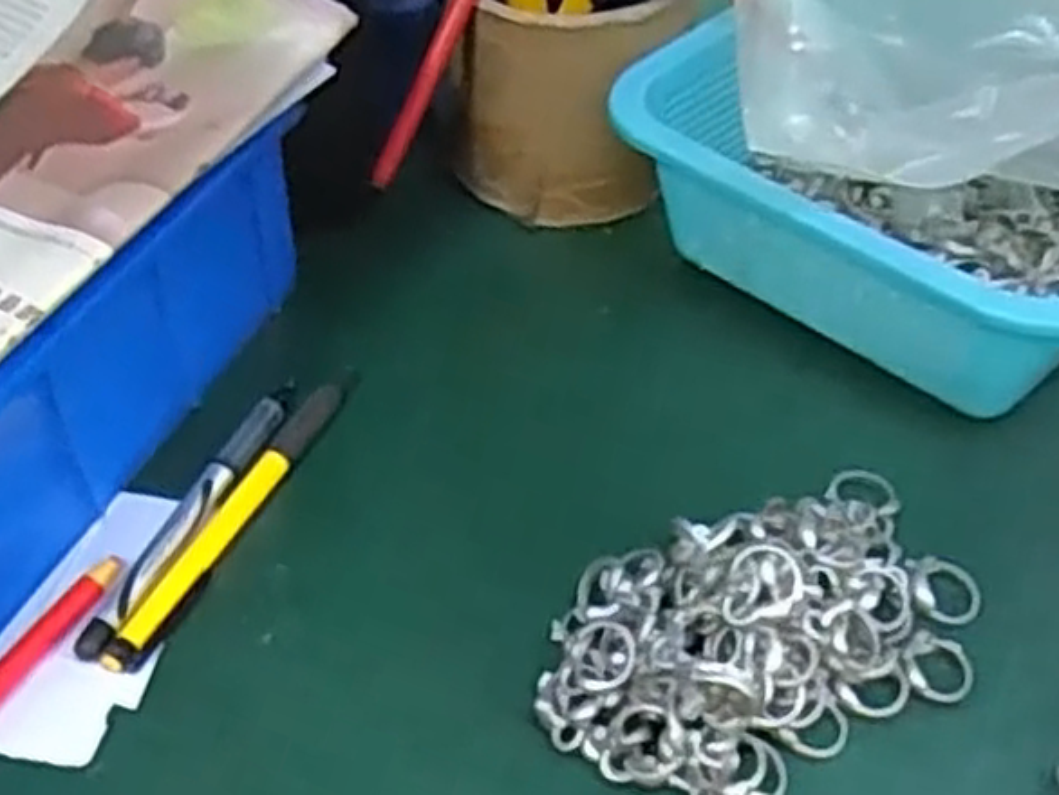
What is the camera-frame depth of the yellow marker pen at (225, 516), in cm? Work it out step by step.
Opposite edges: (348, 373), (110, 670)
Real span across the line of sight ~ 12.3 cm
Apparent span = sqrt((348 - 110)**2 + (670 - 373)**2) = 381 px
Focal length ~ 1290 px
Distance from the camera = focal length * real span / apparent span = 1290 * 12.3 / 381 = 41.6 cm
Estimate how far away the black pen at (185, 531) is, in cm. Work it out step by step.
Opposite edges: (291, 383), (78, 657)
Real span across the line of sight ~ 11.2 cm
Apparent span = sqrt((291 - 78)**2 + (657 - 383)**2) = 347 px
Distance from the camera = focal length * real span / apparent span = 1290 * 11.2 / 347 = 41.6 cm
